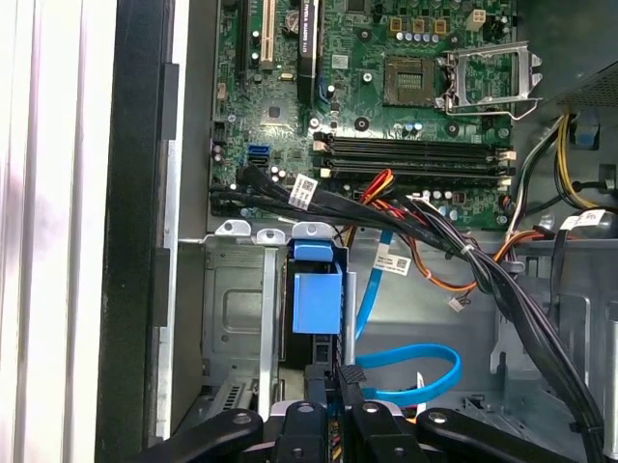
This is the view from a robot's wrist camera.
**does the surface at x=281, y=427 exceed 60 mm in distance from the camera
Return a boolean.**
True

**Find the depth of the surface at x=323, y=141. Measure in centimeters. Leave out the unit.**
29.5

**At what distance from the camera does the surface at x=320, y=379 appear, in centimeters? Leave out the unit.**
15.6

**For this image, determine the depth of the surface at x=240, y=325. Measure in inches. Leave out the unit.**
12.6

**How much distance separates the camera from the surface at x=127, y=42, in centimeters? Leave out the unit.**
15.0

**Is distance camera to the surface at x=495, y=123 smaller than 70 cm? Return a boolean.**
True

